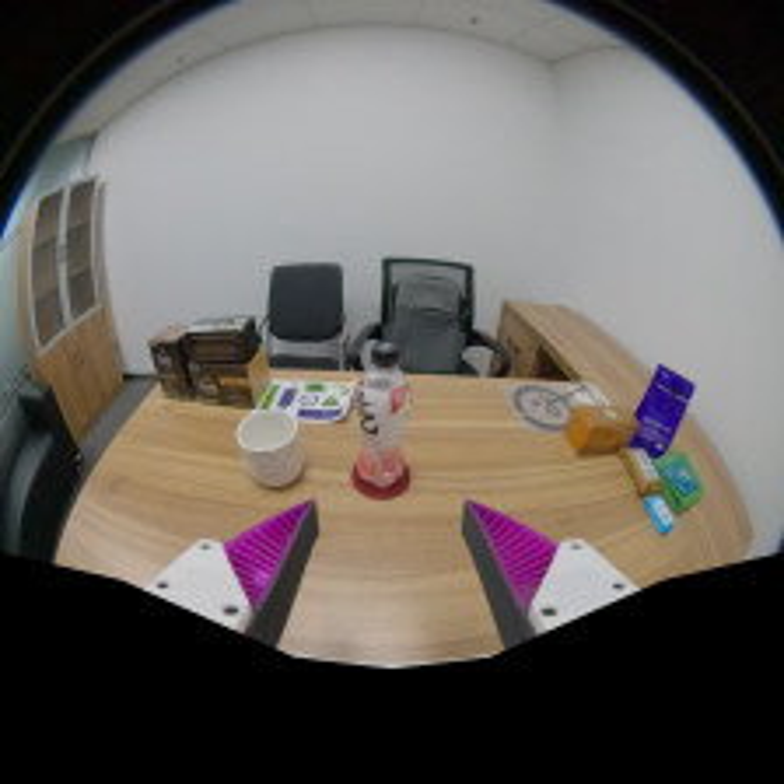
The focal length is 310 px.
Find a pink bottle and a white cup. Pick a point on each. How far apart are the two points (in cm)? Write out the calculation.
Pink bottle: at (383, 397), depth ~ 34.5 cm
White cup: at (281, 453), depth ~ 37.4 cm
Difference across the image ~ 15.2 cm
Depth difference = 37.4 - 34.5 = 2.9 cm
Straight-line distance = sqrt(difference across the image**2 + depth difference**2) = sqrt(15.2**2 + 2.9**2) = 15.5 cm
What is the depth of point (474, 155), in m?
1.252
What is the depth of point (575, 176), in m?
1.142
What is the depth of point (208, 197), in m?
1.265
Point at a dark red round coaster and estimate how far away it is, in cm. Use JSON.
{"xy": [383, 495], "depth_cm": 42.1}
